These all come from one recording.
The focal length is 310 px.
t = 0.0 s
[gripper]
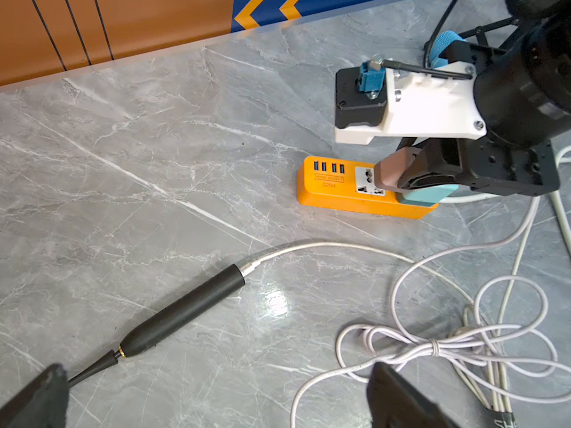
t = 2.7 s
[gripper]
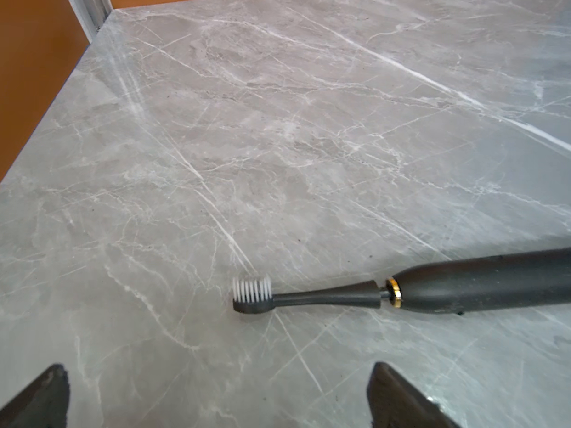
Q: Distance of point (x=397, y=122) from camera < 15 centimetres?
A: no
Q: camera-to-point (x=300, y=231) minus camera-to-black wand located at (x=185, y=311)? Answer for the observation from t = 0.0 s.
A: about 8.6 centimetres
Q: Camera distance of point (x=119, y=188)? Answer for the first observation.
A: about 34.3 centimetres
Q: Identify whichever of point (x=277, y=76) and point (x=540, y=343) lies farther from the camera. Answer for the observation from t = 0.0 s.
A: point (x=277, y=76)
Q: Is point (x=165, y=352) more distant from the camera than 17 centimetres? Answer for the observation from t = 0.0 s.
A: yes
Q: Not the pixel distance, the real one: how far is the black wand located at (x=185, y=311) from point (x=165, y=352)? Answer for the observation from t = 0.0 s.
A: about 4.4 centimetres
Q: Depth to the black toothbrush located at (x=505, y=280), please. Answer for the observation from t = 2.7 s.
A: about 17.1 centimetres
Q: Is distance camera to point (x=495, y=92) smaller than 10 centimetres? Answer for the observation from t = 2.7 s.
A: no
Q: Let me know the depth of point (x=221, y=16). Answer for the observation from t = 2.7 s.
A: about 35.7 centimetres
